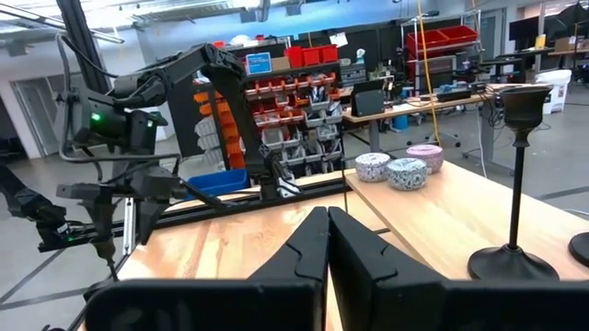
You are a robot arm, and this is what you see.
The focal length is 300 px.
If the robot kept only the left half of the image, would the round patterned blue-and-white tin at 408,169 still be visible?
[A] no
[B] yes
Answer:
A
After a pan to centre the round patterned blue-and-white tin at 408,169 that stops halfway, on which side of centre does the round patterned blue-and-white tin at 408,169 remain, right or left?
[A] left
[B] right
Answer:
B
